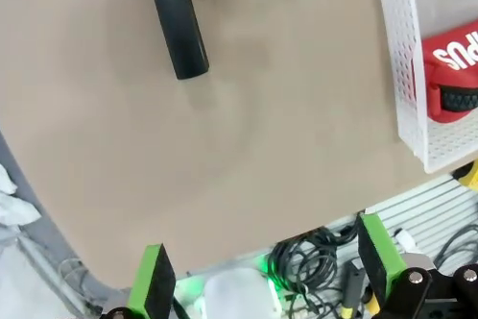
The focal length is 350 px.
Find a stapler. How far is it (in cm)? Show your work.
Pixel: (177, 13)
Opposite edges: (159, 19), (194, 10)
Span in pixels = √((194 − 159)² + (19 − 10)²) = 36 px
Real span ≈ 2.9 cm
Depth = focal length × real span / span in pixels = 350 × 2.9 / 36 = 28.2 cm
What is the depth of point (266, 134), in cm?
38.6
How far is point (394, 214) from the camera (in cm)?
67.6
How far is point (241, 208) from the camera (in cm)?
42.4
